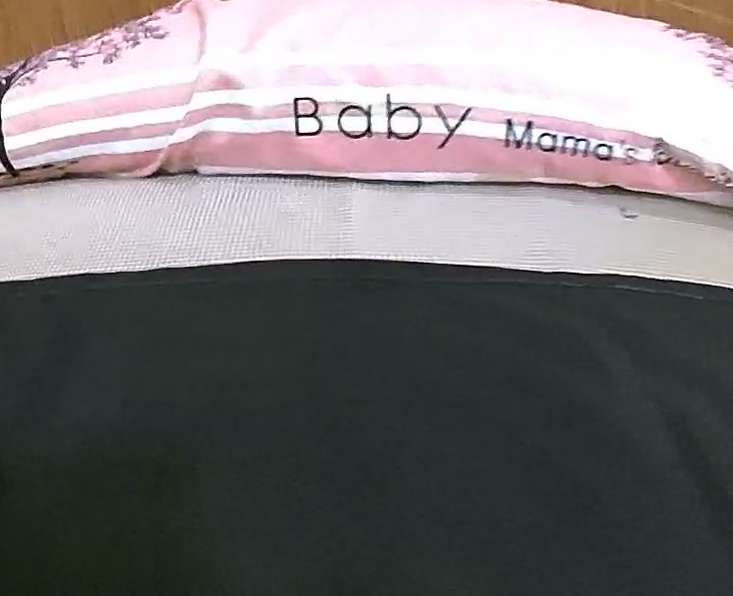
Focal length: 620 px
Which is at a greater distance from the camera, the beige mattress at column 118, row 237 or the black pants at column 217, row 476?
beige mattress
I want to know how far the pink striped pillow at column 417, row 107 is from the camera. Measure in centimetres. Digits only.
32.8
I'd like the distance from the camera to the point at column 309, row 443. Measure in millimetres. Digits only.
212
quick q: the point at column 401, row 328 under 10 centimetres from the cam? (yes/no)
No.
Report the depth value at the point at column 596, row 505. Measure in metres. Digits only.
0.196
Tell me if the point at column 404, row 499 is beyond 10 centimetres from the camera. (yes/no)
Yes.
